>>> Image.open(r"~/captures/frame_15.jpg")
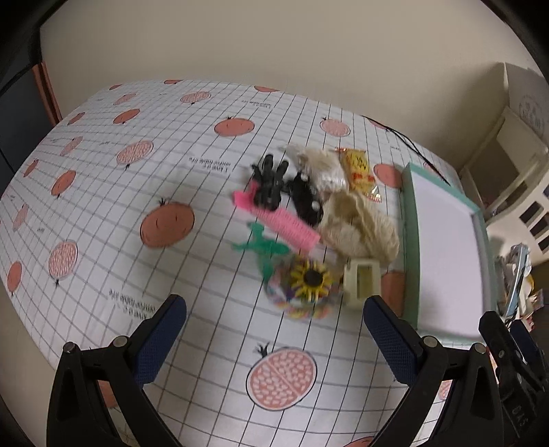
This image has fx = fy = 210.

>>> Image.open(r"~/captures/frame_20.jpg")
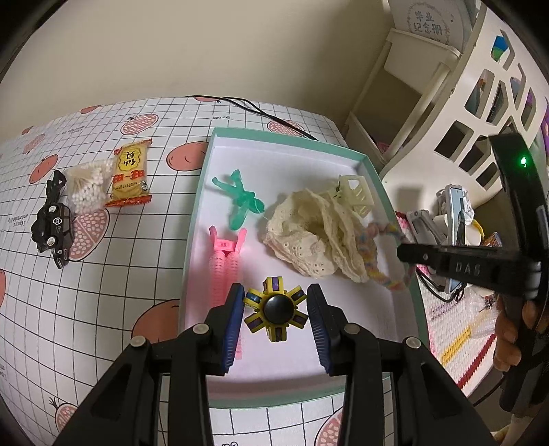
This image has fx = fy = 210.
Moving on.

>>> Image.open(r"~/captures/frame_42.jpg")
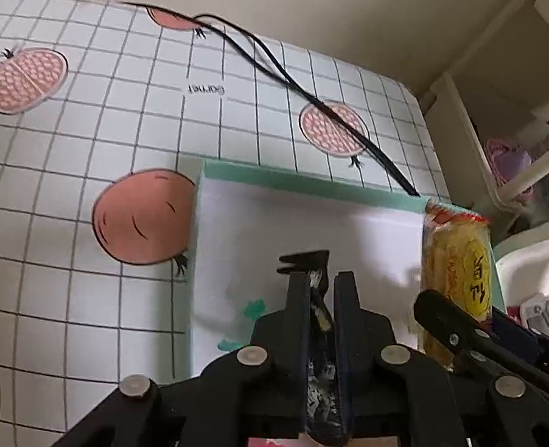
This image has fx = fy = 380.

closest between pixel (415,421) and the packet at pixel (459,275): Pixel (415,421)
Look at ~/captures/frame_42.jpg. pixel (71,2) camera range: 10.2 inches
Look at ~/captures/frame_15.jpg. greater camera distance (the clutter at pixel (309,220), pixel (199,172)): Pixel (199,172)
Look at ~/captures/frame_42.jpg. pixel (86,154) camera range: 8.5 inches
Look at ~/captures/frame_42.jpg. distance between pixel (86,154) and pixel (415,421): 9.0 inches
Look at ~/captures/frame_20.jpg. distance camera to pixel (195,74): 13.6 inches
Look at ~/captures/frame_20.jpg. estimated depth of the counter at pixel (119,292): 5.7 inches
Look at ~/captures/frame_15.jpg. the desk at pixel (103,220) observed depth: 8.7 inches
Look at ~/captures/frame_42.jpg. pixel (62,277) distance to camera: 7.1 inches
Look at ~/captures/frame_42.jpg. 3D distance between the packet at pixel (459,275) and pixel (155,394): 6.3 inches
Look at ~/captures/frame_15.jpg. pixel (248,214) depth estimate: 9.9 inches
